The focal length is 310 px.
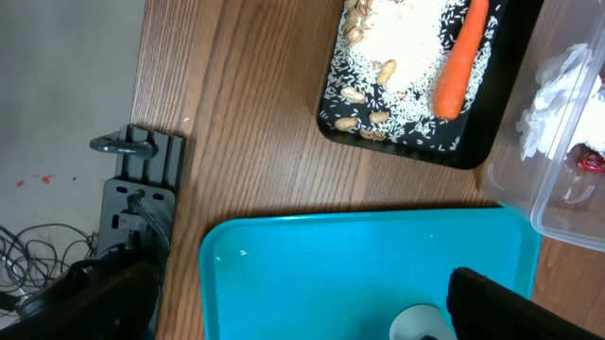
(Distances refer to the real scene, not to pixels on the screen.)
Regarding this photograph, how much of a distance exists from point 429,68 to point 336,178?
15.6 centimetres

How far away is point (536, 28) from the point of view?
0.330 m

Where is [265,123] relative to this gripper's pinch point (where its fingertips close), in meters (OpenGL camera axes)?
(-0.040, 0.085, -0.233)

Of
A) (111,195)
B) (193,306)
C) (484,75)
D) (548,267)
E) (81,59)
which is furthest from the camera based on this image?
(81,59)

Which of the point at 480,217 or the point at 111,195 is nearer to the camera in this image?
the point at 111,195

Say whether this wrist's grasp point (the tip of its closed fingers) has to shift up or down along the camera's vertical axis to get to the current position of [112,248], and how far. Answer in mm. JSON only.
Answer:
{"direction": "down", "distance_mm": 42}

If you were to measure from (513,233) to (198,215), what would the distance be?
38.8 cm

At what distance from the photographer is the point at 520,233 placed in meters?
0.386

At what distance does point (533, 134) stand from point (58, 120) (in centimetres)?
132.8

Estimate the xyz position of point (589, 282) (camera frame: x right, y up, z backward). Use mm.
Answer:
(394, -154, -420)

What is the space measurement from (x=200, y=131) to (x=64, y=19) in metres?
1.044

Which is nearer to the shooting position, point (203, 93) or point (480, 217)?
point (203, 93)

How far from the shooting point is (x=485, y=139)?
332mm

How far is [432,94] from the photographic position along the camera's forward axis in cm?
33.4

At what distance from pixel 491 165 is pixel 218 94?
31.9 cm

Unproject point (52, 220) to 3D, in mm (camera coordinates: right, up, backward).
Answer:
(-938, -185, -1132)

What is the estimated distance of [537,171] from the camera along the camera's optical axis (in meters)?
0.293

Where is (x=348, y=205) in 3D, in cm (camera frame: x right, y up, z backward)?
(5.2, -4.0, -35.9)

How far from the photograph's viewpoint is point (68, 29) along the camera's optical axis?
0.994 metres

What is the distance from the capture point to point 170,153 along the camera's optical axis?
30.9 centimetres

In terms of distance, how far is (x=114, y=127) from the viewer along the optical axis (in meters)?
1.075

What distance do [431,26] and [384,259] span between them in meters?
0.268

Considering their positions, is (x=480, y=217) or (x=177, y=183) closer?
(x=177, y=183)

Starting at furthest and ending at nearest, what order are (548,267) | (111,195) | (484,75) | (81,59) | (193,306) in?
(81,59), (548,267), (193,306), (484,75), (111,195)

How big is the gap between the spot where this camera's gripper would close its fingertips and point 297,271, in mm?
289

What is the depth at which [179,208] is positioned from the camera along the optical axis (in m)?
0.340

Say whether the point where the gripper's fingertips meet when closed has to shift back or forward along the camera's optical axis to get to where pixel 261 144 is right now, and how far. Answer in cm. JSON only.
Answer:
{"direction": "forward", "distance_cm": 23.8}
